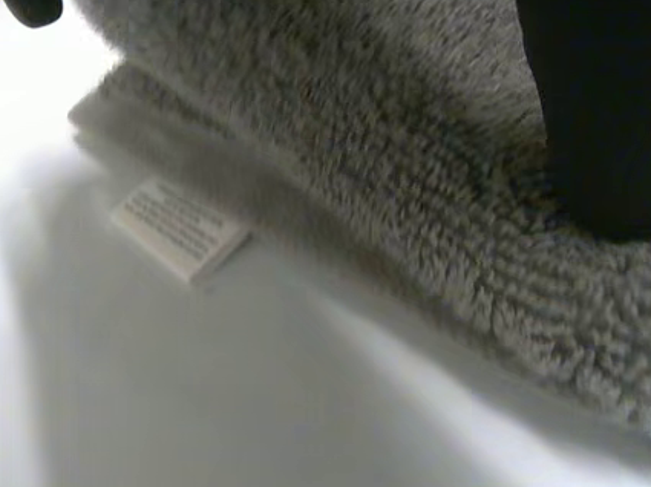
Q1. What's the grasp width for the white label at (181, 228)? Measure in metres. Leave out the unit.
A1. 0.044

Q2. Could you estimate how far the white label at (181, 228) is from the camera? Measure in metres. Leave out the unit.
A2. 0.360

